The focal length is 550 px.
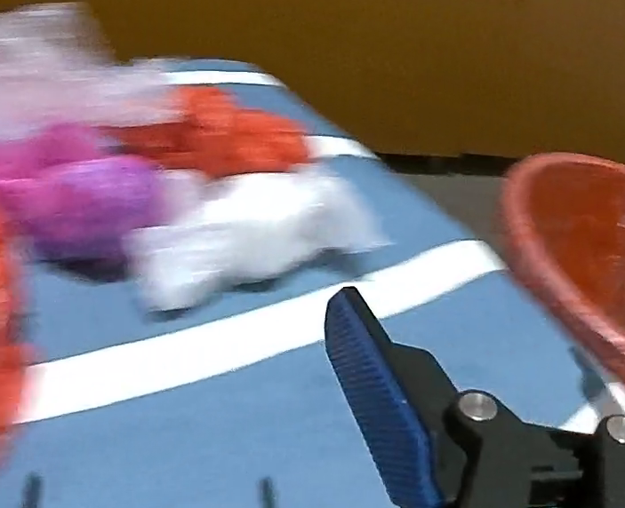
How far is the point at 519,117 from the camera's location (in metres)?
1.330

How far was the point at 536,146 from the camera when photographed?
1401 millimetres

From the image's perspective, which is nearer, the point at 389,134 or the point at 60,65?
the point at 60,65

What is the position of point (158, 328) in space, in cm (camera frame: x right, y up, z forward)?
(-6.9, -3.5, 24.4)

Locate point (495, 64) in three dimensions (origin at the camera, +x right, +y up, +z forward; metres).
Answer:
(0.461, 0.424, 1.218)

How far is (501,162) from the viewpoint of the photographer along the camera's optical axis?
1439mm

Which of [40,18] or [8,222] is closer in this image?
[40,18]

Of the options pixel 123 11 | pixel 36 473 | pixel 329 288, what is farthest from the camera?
pixel 123 11

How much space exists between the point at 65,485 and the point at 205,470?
0.052 meters

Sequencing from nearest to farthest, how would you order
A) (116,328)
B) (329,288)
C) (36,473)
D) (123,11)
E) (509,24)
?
(36,473)
(116,328)
(329,288)
(123,11)
(509,24)

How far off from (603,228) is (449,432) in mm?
509

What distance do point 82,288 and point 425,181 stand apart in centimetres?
120.9

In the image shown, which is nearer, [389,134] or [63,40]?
[63,40]

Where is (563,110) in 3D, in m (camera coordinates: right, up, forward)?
(0.696, 0.341, 1.338)

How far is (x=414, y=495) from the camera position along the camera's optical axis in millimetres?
75

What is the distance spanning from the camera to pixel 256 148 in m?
0.292

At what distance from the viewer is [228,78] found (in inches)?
18.26

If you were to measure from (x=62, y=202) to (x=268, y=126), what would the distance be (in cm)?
12.3

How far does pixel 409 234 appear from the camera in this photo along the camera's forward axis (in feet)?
1.103

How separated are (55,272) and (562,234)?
18.22 inches

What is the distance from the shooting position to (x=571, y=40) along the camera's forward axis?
1206 millimetres

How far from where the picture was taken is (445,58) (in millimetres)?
1184

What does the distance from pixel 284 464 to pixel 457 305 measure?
5.39 inches
